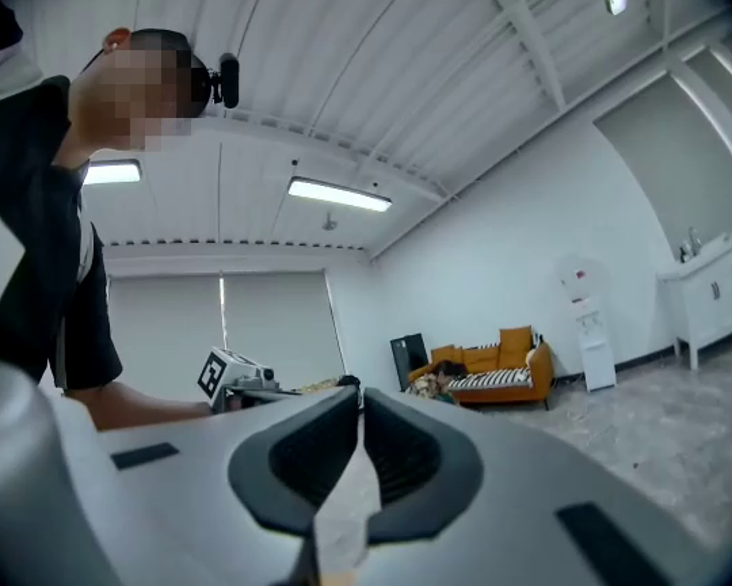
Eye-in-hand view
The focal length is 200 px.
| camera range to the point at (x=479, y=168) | 2.23 metres. |
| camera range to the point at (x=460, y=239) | 2.77 metres. |
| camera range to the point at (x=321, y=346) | 3.36 metres. |
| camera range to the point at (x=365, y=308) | 3.93 metres. |
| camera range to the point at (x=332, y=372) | 3.31 metres. |
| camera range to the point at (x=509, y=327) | 2.28 metres. |
